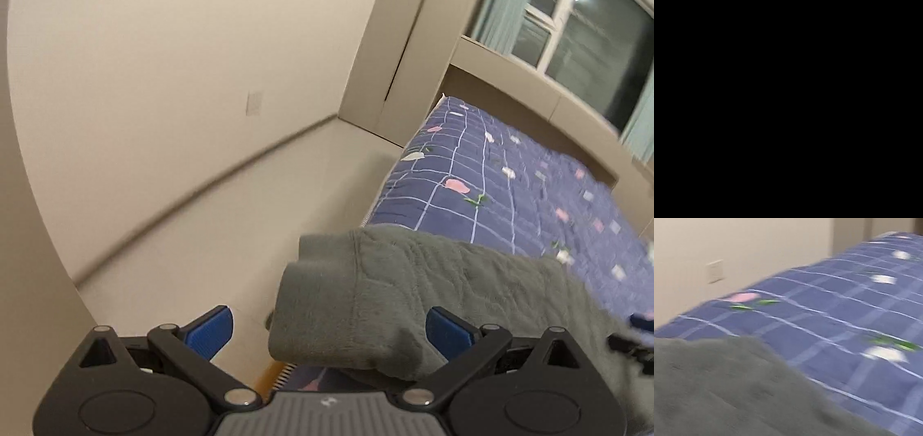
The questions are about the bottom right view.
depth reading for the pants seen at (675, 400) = 0.21 m.
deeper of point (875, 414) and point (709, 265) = Point (709, 265).
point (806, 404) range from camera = 0.20 m.
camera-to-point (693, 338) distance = 0.33 m.
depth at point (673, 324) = 0.36 m.
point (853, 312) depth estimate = 0.39 m.
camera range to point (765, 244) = 1.43 m.
